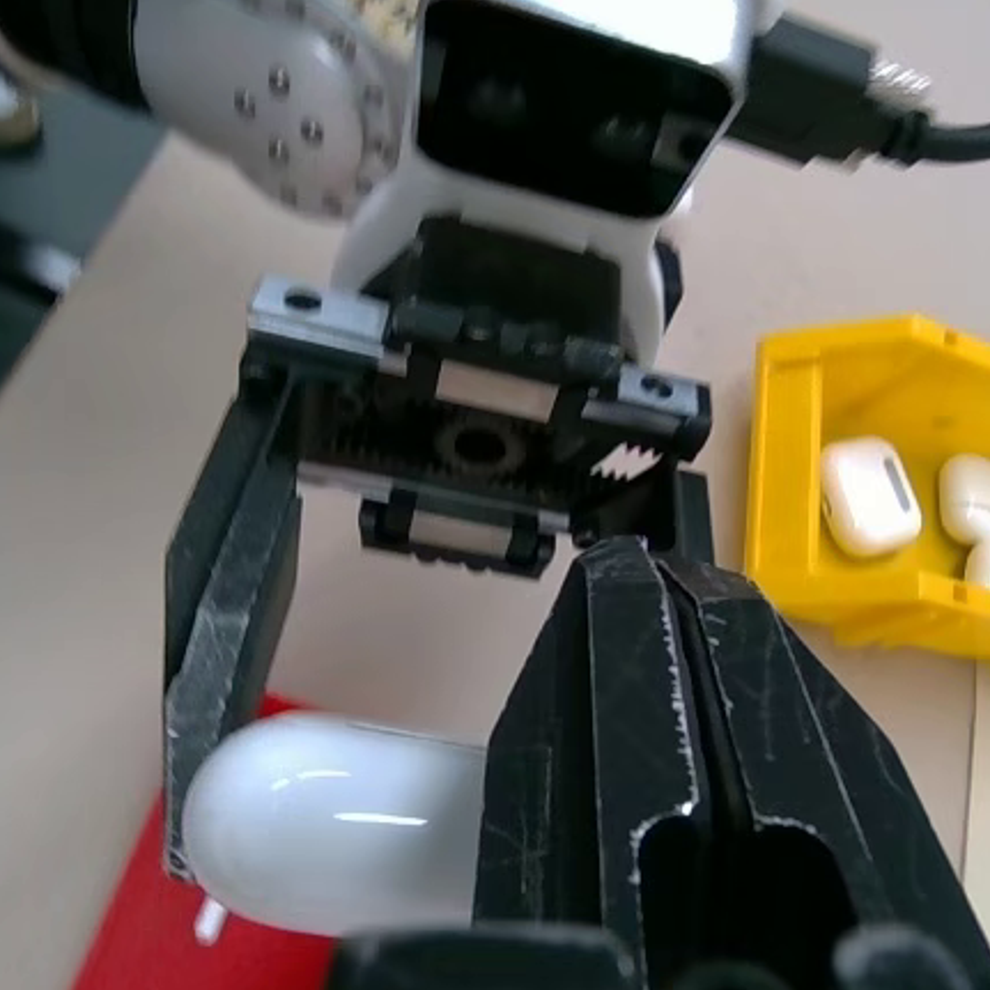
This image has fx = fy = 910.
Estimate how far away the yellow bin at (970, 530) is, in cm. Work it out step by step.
Real size ≈ 13.0 cm
Endpoints: (970, 338), (970, 655)
Apparent size = 655 - 338 = 317 px
Distance = focal length × real size / apparent size = 910 × 13.0 / 317 = 37.3 cm
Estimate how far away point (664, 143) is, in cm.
12.9
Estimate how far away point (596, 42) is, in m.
0.11
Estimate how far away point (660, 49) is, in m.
0.11
